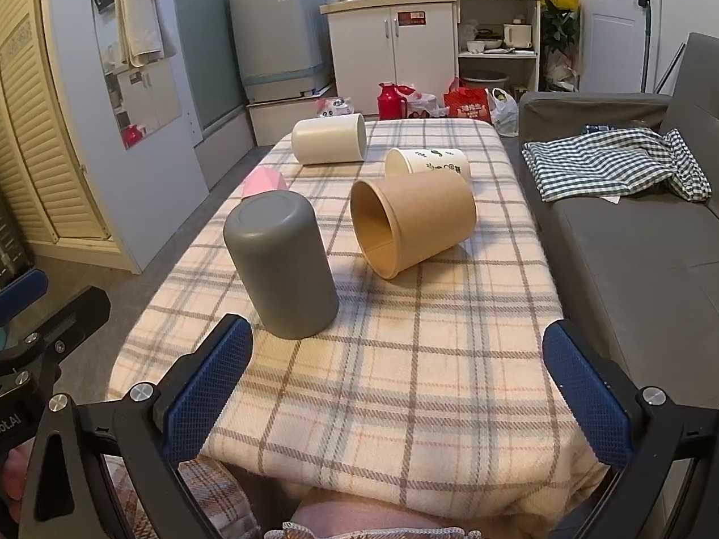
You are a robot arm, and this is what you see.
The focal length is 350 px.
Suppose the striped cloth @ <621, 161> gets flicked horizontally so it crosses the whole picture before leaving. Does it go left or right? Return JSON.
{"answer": "left"}
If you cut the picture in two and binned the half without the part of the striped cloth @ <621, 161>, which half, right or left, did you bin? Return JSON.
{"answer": "left"}
